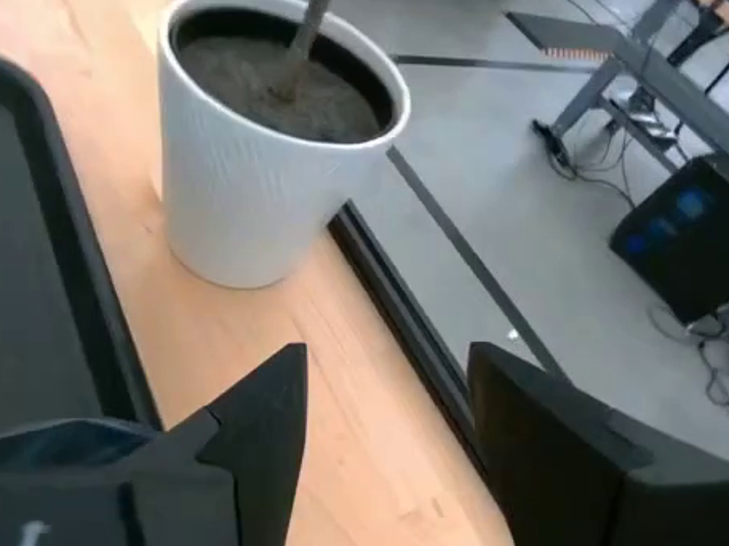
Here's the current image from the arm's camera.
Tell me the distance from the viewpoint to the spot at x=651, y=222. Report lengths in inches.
81.9 inches

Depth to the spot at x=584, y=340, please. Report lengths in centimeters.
177.1 centimeters

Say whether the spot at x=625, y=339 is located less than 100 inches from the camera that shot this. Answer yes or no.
Yes

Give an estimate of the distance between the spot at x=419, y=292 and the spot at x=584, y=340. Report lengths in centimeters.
61.6 centimeters

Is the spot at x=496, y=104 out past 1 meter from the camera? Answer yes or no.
Yes

